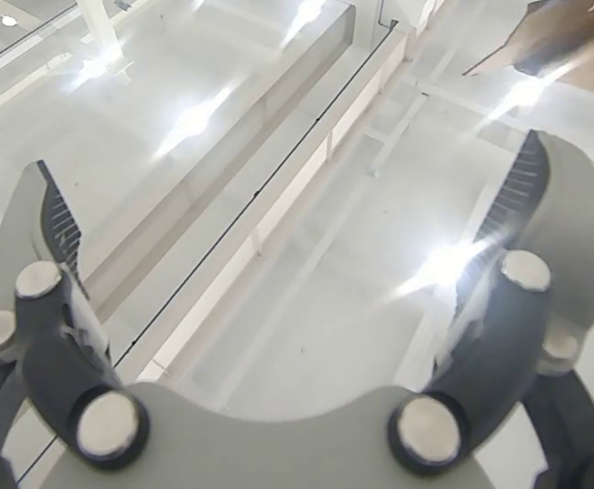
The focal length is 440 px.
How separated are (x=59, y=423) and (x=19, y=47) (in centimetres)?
502.7

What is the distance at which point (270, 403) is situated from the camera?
13.720ft

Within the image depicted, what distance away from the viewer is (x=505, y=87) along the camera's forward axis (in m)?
4.752

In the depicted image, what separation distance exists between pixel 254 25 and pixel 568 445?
5469mm

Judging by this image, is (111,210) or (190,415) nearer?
(190,415)

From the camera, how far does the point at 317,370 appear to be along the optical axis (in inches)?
164.79

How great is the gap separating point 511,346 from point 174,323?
168.72 inches

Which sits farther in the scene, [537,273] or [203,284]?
[203,284]

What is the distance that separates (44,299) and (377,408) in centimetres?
6.1

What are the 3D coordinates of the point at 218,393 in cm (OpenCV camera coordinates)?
(-67.7, 132.4, 430.6)

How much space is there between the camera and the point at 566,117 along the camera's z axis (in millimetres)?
4689

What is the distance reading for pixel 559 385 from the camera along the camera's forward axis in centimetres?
8.7

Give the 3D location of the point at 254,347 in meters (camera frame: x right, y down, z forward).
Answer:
(-0.352, 0.933, 4.382)

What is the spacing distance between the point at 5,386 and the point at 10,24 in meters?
5.587

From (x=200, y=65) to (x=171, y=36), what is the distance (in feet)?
1.706

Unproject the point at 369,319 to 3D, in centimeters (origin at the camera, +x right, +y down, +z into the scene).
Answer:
(68.5, 64.4, 423.0)

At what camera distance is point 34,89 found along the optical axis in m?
4.200

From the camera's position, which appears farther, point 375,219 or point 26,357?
point 375,219

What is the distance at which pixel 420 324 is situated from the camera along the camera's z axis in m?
4.125

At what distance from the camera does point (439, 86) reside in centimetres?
493.7

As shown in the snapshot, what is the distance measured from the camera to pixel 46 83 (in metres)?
4.239
